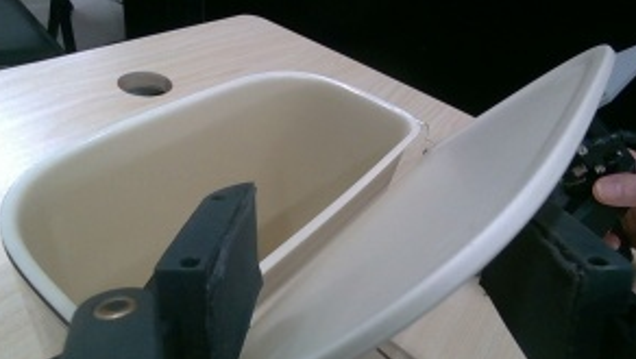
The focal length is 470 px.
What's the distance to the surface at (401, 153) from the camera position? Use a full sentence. Measured from the camera, the surface at (401, 153) is 193mm away.
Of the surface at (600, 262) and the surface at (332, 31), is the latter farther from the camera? Yes
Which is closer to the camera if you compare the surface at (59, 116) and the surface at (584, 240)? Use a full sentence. Out of the surface at (59, 116) and the surface at (584, 240), closest to the camera is the surface at (584, 240).
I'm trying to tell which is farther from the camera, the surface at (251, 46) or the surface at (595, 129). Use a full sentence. When the surface at (251, 46) and the surface at (595, 129) are compared by camera distance, the farther is the surface at (251, 46).
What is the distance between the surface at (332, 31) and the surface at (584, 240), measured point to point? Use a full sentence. Between the surface at (332, 31) and the surface at (584, 240), the distance is 983mm.
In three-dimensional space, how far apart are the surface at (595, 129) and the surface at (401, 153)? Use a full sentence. The surface at (595, 129) and the surface at (401, 153) sit about 174mm from each other.
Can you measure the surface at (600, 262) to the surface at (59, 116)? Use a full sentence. The distance from the surface at (600, 262) to the surface at (59, 116) is 409mm.
